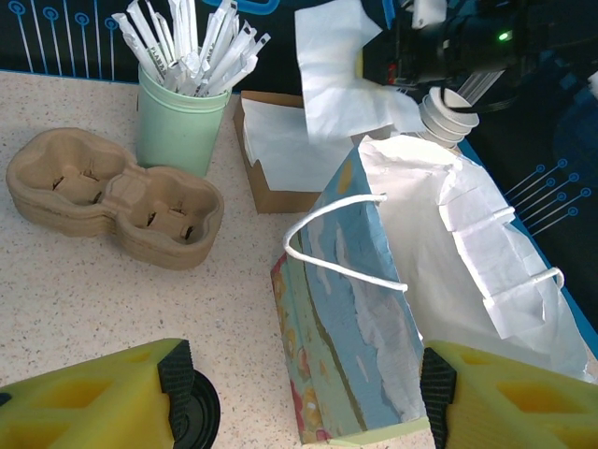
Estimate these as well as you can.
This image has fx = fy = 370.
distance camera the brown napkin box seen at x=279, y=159 0.557 metres.
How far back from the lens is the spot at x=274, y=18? 0.598 metres.
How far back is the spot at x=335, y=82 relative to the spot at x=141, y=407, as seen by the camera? 0.369 metres.
